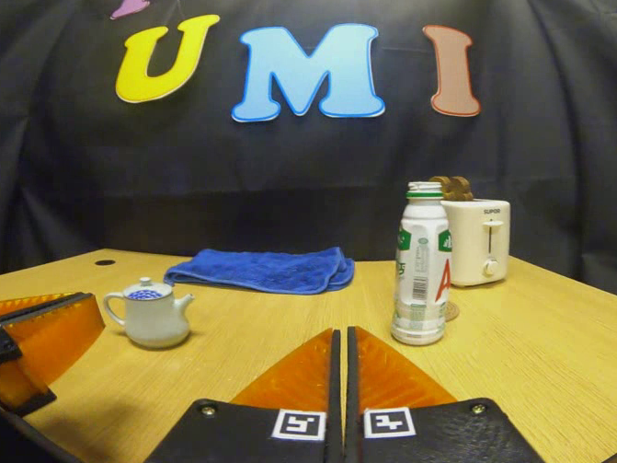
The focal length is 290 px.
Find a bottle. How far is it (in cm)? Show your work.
Position in the image: (423, 236)
Opposite edges: (396, 261), (449, 265)
Apparent span = √((449 - 396)² + (265 - 261)²) = 53 px
Physical span ≈ 5.4 cm
Distance from the camera = focal length · physical span / apparent span = 290 · 5.4 / 53 = 29.5 cm
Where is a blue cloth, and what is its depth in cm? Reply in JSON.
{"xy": [271, 272], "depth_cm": 49.7}
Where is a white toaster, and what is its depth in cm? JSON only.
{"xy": [480, 217], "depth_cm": 44.4}
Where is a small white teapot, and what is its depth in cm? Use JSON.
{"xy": [157, 325], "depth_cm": 24.9}
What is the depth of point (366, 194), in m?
0.65
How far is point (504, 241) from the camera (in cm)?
45.5
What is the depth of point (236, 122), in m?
0.61
